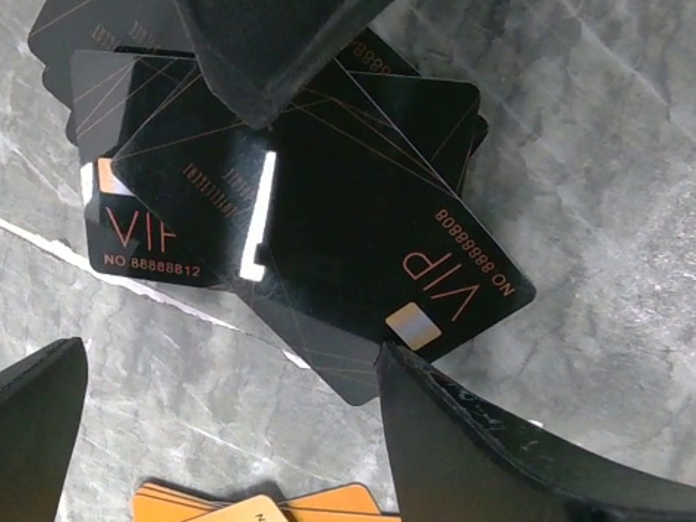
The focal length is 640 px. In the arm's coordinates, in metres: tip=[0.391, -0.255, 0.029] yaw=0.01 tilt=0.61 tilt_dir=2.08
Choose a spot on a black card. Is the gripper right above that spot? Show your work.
Black card: at (337, 233)
Spot straight below the gripper: (251, 329)
Error right in the image ~ 0.022 m
Error up in the image ~ 0.030 m
Image right, in the arm's axes = (cos(yaw), sin(yaw)) = (cos(0.01), sin(0.01)) = (1.000, 0.010)
Image up, in the arm's axes = (-sin(yaw), cos(yaw)) = (-0.010, 1.000)
Move = error right * image right + error up * image up = 0.022 * (1.000, 0.010) + 0.030 * (-0.010, 1.000) = (0.022, 0.030) m
New position = tip + move = (0.391, -0.255) + (0.022, 0.030) = (0.413, -0.225) m
Length of the move = sqrt(0.022**2 + 0.030**2) = 0.037 m
Lined up (within 0.02 m)? 0.037 >= 0.02, so no
